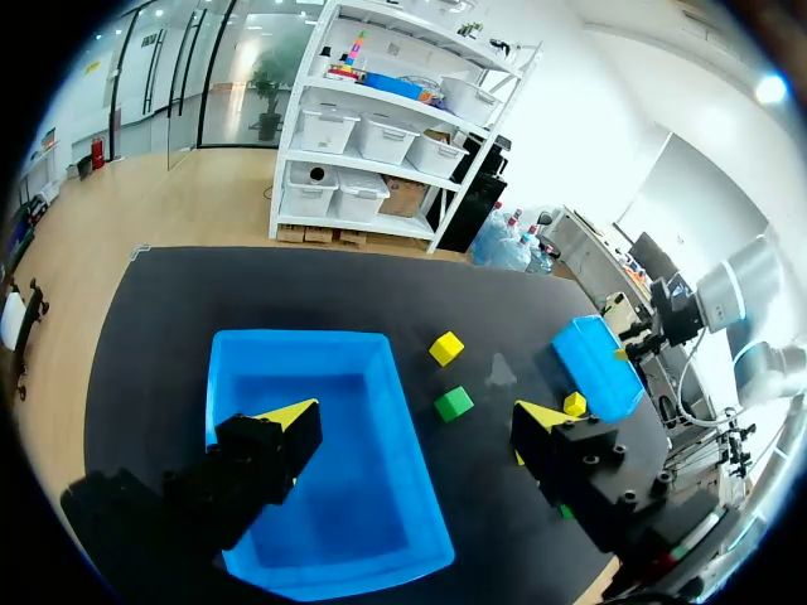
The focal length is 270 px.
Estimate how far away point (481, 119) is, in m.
1.207
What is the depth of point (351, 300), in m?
0.369
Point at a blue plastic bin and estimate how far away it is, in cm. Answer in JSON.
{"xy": [609, 383], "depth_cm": 37.6}
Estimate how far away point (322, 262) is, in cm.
39.4
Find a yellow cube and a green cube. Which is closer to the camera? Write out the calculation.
Yellow cube: pixel (447, 347), depth ≈ 34.8 cm
Green cube: pixel (455, 402), depth ≈ 29.4 cm
Compare the depths: 29.4 < 34.8
Answer: green cube
